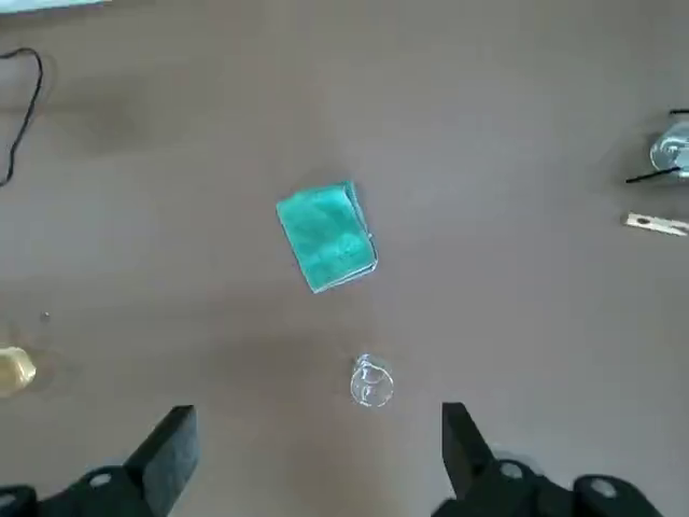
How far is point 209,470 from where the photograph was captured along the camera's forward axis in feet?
2.21

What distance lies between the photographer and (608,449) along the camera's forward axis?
2.120ft

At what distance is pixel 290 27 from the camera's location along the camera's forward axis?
61.5cm

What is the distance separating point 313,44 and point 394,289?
38.5 cm

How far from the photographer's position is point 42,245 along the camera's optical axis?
65.4cm

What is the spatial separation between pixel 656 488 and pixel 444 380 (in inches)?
14.63

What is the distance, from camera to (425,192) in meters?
0.63

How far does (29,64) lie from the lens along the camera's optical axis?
0.63 m

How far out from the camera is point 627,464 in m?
0.65

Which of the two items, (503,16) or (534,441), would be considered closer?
(503,16)

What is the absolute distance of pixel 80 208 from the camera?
64.7cm

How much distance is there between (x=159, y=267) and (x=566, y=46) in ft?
2.28

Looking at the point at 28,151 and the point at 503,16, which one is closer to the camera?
the point at 503,16

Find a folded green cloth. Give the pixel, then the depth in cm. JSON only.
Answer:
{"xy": [325, 238], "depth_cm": 62.5}

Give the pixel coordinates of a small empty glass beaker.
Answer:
[371,381]

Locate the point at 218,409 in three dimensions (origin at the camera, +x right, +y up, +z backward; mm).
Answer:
(-205, -239, -665)

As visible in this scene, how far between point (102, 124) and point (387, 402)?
2.020 feet

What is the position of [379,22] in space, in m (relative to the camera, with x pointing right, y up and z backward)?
(0.049, 0.351, -0.611)
